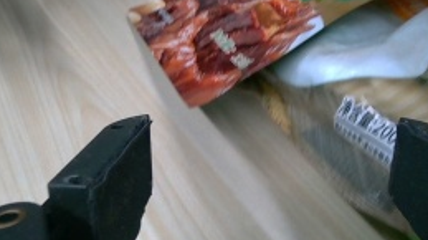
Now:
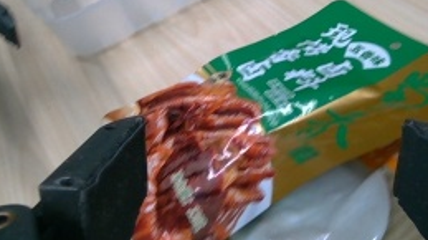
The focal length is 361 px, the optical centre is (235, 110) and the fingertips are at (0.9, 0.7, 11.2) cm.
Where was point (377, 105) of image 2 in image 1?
out of view
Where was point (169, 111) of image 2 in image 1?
out of view
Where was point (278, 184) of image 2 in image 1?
[328, 14]
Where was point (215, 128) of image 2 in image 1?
[250, 0]
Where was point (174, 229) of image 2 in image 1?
[219, 71]
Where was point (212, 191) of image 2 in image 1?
[255, 42]
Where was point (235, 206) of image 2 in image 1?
[283, 41]
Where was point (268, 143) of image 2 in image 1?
[308, 3]
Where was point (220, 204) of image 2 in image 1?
[266, 47]
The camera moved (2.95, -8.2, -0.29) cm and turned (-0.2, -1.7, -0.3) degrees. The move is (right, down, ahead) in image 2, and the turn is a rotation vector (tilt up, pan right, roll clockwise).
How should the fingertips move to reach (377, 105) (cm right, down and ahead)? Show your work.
Match in image 1: out of view, so can't triangulate
Depth ≈ 21.8 cm
Right of the camera = (x − centre x) × depth / focal length = (377 − 235) × 21.8 / 361 = 8.6 cm
Down from the camera = (y − centre y) × depth / focal length = (105 − 110) × 21.8 / 361 = -0.3 cm
Offset = (right, down, depth) − fingertips = (8.6, -0.3, 21.8) − (0.9, 0.7, 11.2) = (7.7, -1.0, 10.6) cm
Would the fingertips close on that exact spot? no
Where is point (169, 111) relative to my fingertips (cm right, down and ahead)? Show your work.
Match in image 1: out of view, so can't triangulate
Depth ≈ 25.8 cm
Right of the camera = (x − centre x) × depth / focal length = (169 − 235) × 25.8 / 361 = -4.7 cm
Down from the camera = (y − centre y) × depth / focal length = (111 − 110) × 25.8 / 361 = 0.1 cm
Offset = (right, down, depth) − fingertips = (-4.7, 0.1, 25.8) − (0.9, 0.7, 11.2) = (-5.6, -0.6, 14.6) cm
Would the fingertips close on that exact spot? no
